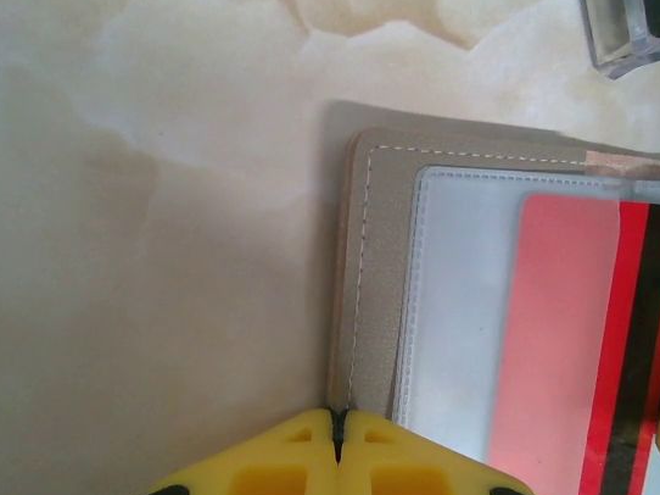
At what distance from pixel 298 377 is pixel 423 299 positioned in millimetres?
28

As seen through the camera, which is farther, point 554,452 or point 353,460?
point 554,452

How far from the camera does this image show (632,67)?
112 mm

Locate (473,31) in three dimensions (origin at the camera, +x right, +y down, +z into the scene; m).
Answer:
(0.028, -0.043, 0.095)

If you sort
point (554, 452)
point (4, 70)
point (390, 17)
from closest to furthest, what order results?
point (4, 70) → point (390, 17) → point (554, 452)

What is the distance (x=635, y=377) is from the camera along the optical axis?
118mm

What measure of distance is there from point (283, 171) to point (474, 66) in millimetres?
46

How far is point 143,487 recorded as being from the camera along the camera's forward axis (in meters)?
0.08

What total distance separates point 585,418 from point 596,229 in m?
0.05

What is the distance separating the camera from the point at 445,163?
92mm

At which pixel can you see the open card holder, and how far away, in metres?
[374, 283], 0.090 metres

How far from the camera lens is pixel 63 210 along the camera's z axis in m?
0.07

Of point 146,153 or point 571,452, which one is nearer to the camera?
point 146,153

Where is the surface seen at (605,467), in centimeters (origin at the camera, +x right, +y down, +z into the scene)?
(7.1, 5.6, 11.9)

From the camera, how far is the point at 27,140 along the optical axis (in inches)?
2.67

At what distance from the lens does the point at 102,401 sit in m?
0.08

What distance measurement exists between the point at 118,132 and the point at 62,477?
5.6 centimetres

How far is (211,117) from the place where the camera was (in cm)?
7.8
